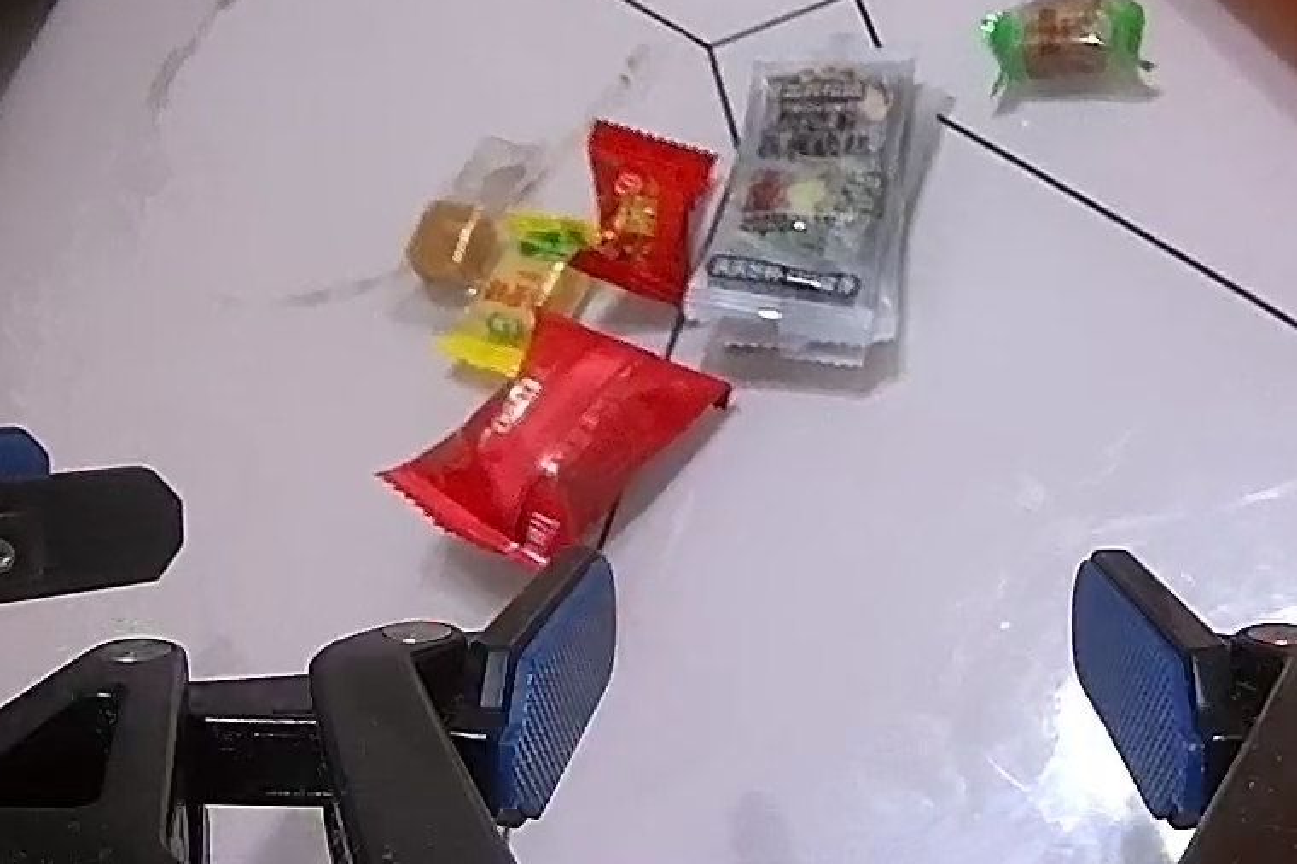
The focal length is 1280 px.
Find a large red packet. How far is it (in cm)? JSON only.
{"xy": [550, 439], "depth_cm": 26.4}
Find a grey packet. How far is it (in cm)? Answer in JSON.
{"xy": [814, 209], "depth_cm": 29.1}
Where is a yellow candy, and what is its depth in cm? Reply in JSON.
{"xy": [507, 303], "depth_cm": 31.1}
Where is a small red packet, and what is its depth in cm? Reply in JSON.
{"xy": [644, 209], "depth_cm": 30.7}
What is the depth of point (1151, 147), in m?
0.31
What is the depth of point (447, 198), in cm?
35.9
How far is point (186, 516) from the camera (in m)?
0.32
